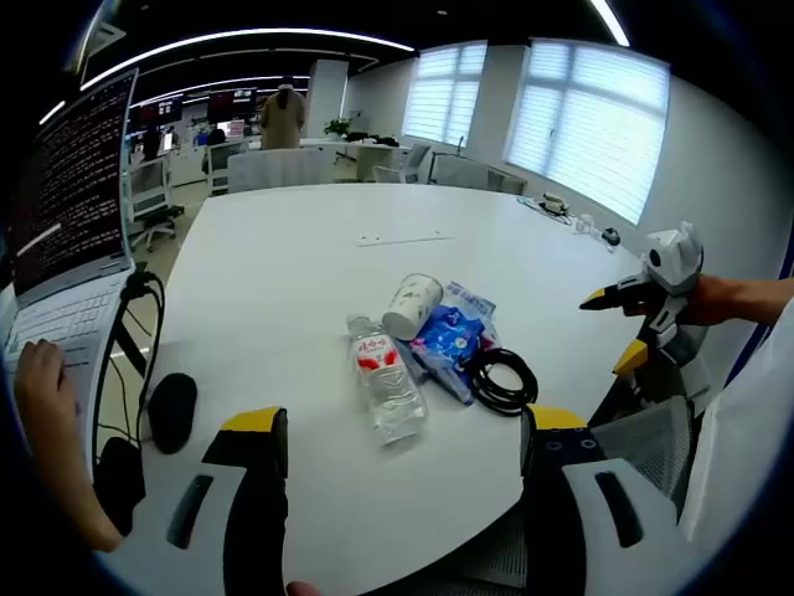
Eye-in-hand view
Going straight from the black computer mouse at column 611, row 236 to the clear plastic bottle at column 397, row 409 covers one hundred eighty centimetres.
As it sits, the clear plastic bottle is five centimetres tall.
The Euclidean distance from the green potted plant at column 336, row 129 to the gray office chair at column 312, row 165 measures two hundred fifty-eight centimetres.
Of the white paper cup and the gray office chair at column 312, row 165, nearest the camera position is the white paper cup.
